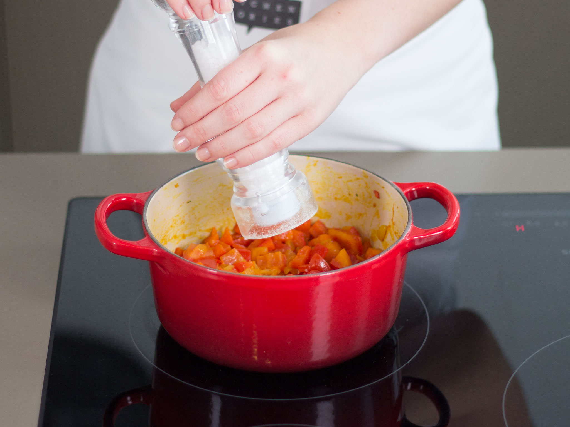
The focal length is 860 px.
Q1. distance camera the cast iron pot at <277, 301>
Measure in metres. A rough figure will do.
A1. 0.57 m

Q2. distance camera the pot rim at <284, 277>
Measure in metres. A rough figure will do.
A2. 0.56 m

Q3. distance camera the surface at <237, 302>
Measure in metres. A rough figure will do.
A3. 0.58 m

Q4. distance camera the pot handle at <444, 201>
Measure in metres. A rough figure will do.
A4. 0.66 m

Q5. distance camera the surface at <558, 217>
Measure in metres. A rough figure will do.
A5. 0.82 m

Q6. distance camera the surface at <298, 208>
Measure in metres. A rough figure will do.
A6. 0.65 m

